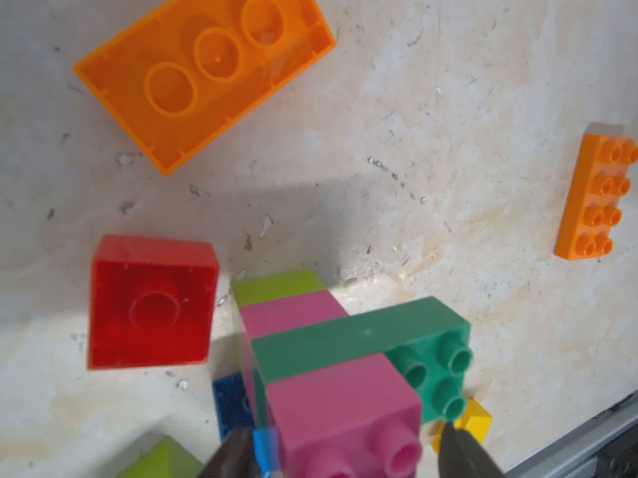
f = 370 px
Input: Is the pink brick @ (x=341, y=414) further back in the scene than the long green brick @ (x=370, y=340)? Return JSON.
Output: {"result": false}
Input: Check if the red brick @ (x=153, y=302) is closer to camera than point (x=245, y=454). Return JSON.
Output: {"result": false}
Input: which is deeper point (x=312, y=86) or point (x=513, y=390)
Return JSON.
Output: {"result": "point (x=513, y=390)"}
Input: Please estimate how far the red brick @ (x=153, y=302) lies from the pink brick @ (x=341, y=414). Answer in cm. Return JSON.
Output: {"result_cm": 6}
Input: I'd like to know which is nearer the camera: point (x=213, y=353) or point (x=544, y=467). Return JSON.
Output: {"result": "point (x=213, y=353)"}
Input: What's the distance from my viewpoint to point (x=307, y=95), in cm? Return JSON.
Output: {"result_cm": 13}
